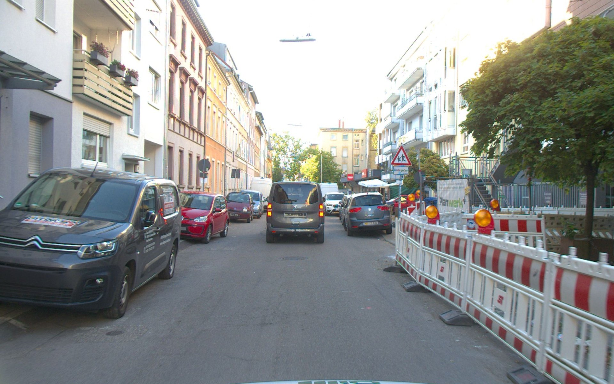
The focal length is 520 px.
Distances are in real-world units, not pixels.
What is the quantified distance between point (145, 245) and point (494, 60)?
9.34 metres

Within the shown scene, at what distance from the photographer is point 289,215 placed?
15.6 metres

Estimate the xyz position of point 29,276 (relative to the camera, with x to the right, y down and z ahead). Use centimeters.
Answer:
(-314, 93, 574)

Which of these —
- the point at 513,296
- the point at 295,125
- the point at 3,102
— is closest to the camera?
the point at 513,296

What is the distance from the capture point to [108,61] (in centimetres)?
1761

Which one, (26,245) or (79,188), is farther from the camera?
(79,188)

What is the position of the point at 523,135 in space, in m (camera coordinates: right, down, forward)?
(4.22, -1.02, 10.31)

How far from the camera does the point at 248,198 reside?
91.3ft

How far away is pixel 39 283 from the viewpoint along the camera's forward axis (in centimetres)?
570

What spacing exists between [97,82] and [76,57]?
3.29 ft

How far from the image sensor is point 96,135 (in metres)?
15.9

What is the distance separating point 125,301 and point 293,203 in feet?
30.2

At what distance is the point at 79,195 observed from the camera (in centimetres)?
827

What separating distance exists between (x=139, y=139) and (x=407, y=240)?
1310 cm

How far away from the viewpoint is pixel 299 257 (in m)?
12.6

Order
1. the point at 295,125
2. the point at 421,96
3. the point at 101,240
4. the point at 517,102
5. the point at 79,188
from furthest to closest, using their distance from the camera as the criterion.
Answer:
the point at 295,125 > the point at 421,96 > the point at 517,102 > the point at 79,188 > the point at 101,240

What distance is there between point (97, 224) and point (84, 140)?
1030 centimetres

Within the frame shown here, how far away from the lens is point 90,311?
236 inches

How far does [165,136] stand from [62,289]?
18.5 m

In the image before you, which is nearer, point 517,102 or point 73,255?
point 73,255

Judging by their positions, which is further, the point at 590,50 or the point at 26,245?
the point at 590,50

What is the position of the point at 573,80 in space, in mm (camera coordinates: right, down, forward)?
(5426, -2140, 10716)

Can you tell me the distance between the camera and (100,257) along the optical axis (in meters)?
6.10
